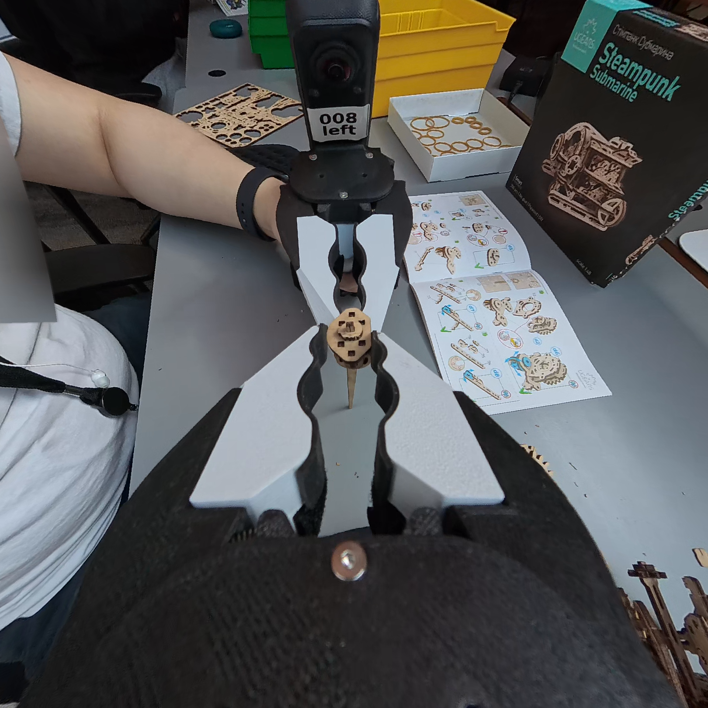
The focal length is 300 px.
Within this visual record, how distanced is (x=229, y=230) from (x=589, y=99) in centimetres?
39.4

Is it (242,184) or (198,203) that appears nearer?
(242,184)

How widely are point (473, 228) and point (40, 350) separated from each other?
1.548 ft

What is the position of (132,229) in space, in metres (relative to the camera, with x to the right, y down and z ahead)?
(-1.057, -0.596, 1.417)

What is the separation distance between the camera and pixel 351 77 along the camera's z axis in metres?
0.16

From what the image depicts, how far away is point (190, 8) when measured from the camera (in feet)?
2.79

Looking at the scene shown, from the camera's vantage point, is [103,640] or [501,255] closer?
[103,640]

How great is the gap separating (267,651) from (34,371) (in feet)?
1.20

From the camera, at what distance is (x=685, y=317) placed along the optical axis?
11.93 inches

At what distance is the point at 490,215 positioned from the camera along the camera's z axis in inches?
14.51

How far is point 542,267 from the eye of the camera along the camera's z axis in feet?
1.11

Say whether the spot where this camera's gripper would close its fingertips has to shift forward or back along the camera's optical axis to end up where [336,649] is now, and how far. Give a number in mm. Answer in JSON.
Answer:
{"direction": "back", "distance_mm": 112}

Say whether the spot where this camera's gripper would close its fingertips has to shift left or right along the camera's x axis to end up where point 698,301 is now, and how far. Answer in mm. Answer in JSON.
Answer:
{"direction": "right", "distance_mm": 366}

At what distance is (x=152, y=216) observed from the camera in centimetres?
146.5

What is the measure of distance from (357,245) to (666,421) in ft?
0.96

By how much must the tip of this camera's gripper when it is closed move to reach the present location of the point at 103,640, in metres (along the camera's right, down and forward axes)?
(-0.036, 0.056, -0.109)

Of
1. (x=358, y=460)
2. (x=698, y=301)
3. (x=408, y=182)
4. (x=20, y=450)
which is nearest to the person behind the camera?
(x=358, y=460)

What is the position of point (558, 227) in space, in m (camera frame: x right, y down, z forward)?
(0.240, -0.148, 0.349)

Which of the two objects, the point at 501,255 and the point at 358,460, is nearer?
the point at 358,460

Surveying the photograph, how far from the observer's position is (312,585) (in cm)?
4.7

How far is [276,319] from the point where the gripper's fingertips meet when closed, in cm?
16.3

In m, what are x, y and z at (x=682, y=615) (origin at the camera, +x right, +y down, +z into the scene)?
(0.205, 0.163, 0.185)

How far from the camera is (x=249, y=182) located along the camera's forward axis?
0.29 m

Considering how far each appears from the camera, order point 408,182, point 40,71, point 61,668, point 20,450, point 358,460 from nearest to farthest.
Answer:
point 61,668 → point 358,460 → point 20,450 → point 40,71 → point 408,182

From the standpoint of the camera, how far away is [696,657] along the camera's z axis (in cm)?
17.9

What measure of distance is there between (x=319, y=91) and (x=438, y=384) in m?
0.18

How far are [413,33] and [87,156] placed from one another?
0.46 m
